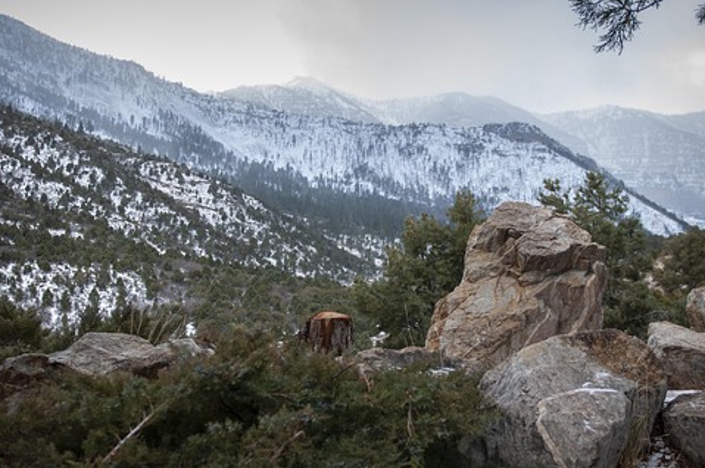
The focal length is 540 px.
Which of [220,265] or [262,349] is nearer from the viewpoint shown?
[262,349]

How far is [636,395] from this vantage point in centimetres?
514

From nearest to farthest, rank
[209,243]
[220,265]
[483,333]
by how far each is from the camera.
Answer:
[483,333]
[220,265]
[209,243]

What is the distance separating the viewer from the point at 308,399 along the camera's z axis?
3569mm

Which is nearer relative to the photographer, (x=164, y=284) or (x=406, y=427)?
(x=406, y=427)

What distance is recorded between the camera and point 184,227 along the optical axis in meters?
71.2

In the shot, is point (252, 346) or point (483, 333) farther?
point (483, 333)

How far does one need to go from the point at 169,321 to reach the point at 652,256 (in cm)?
2677

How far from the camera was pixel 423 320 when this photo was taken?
640 inches

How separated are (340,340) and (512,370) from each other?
2.28 m

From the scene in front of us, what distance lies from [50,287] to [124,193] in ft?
125

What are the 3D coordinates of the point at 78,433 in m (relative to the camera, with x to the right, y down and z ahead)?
(-1.62, 1.18, 3.20)

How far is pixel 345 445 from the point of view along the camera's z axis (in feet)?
10.6

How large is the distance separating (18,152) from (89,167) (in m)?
9.03

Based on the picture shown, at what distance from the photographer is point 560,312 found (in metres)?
10.2

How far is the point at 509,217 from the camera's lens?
12047 millimetres

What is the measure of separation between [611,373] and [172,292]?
143 feet

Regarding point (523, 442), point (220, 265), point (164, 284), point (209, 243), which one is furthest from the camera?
point (209, 243)

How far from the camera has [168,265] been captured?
50170mm

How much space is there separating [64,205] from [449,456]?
215 ft

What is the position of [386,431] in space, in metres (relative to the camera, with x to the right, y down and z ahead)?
(0.22, 1.31, 3.57)

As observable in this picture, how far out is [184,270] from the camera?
174 feet

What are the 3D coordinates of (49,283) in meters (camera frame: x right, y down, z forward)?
(-21.53, 3.52, 38.66)
